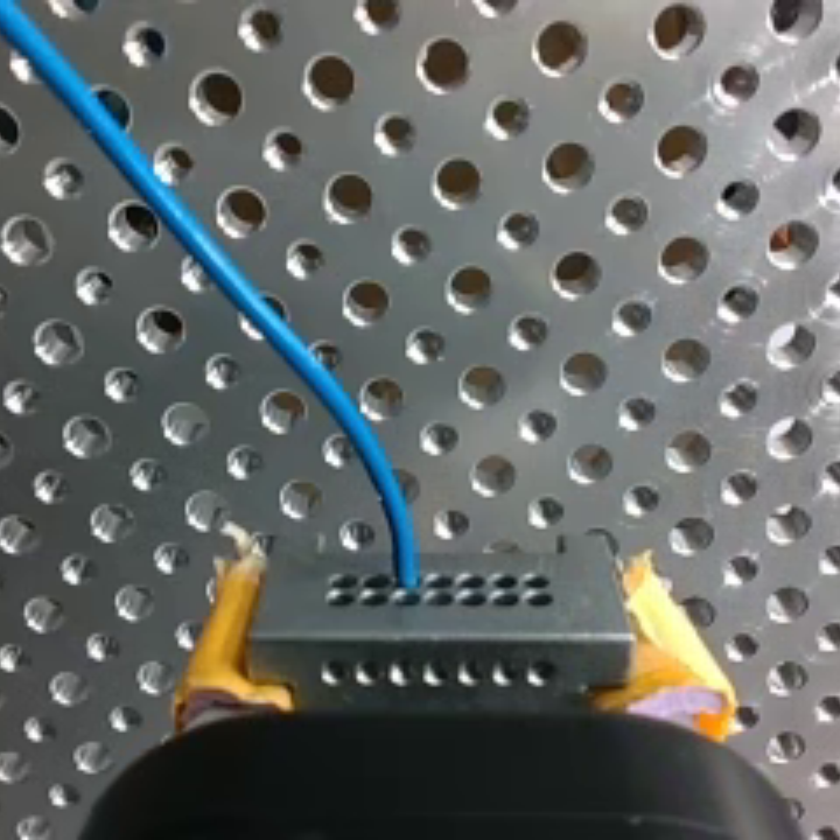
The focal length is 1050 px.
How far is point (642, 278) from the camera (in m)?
0.200
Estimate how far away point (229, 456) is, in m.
0.215
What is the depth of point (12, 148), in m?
0.192
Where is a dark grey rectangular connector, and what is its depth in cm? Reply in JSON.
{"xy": [509, 638], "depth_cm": 11.2}
